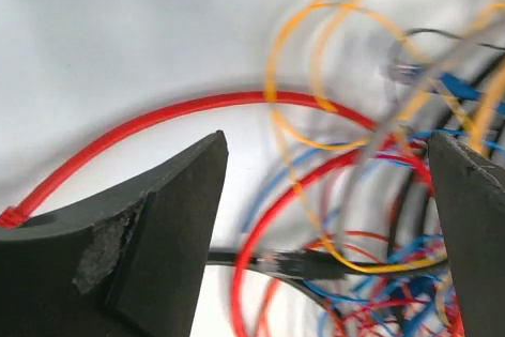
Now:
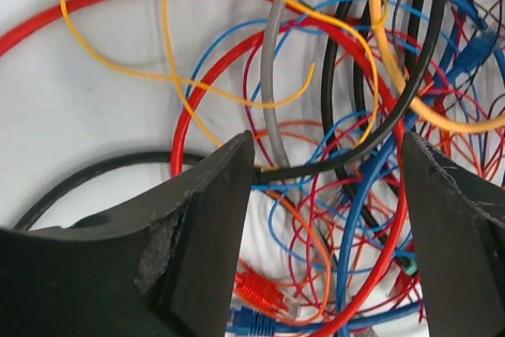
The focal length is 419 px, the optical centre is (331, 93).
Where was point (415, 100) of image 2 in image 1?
hidden
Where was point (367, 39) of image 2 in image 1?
hidden
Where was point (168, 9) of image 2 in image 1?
[260, 120]
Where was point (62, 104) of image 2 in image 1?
hidden
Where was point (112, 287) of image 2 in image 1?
on the gripper
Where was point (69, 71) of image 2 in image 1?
hidden
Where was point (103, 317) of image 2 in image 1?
on the gripper
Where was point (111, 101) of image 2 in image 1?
hidden
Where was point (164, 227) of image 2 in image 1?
on the gripper
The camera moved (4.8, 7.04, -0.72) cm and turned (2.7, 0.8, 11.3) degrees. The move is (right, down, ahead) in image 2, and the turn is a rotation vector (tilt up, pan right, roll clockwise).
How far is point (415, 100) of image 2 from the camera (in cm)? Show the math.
Same point in image 1: hidden, so can't triangulate
Depth by eye ~ 22.1 cm
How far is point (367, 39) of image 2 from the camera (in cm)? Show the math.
Same point in image 1: hidden, so can't triangulate
Depth by eye ~ 23.7 cm
